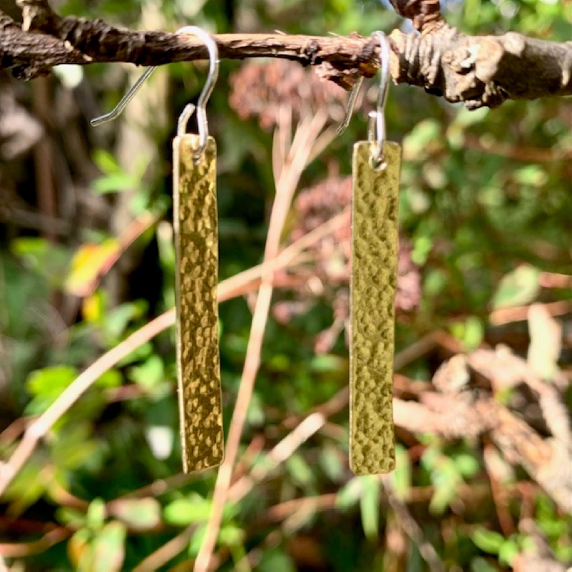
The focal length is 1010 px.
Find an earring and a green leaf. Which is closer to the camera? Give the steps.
Earring: pixel (193, 273), depth ≈ 13.2 cm
Green leaf: pixel (370, 506), depth ≈ 22.6 cm
Comparison: 13.2 < 22.6
Closer: earring
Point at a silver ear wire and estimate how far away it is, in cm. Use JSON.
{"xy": [381, 98], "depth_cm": 12.8}
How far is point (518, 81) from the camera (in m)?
0.122
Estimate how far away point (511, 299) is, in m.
0.227
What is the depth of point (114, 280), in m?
0.259
